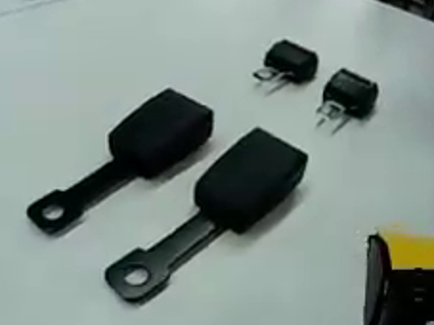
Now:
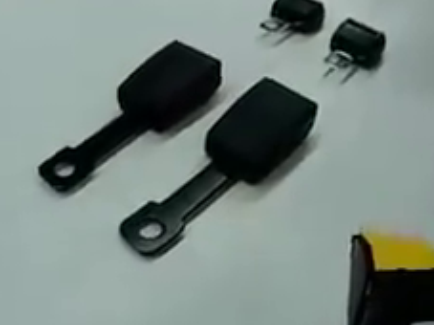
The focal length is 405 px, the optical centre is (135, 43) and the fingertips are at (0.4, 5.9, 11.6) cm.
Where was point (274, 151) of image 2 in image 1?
[263, 201]
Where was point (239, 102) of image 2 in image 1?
[230, 151]
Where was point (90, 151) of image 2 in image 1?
[79, 196]
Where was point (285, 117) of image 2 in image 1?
[275, 167]
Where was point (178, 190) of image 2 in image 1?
[165, 238]
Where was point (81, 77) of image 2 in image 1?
[73, 120]
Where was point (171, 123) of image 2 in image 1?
[160, 170]
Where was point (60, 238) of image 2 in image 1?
[46, 279]
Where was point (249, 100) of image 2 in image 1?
[239, 150]
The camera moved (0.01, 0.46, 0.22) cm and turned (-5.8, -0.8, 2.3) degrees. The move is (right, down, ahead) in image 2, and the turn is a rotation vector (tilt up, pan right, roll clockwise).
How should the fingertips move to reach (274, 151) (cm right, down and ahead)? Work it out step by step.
Match in image 1: (263, 201)
Lens distortion: too large to triangulate
Estimated depth ≈ 23.6 cm
Right of the camera ≈ 8.7 cm
Down from the camera ≈ 6.8 cm
From the fingertips = (right, down, depth) - fingertips = (8.7, 6.8, 23.6) - (0.4, 5.9, 11.6) = (8.3, 0.9, 12.0) cm
Between the fingers? no
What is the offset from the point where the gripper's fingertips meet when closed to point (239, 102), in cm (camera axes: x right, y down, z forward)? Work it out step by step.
Match in image 1: (230, 151)
Lens distortion: small
Corrected for the turn = (230, 151) rotated by (5.8, 0.8, -2.3) degrees = (237, 104)
Disparity in x = 237 - 239 = -2 px, too small to triangulate
Estimated depth ≈ 27.1 cm
Right of the camera ≈ 7.2 cm
Down from the camera ≈ 4.1 cm
From the fingertips = (right, down, depth) - fingertips = (7.2, 4.1, 27.1) - (0.4, 5.9, 11.6) = (6.8, -1.8, 15.5) cm
Between the fingers? no
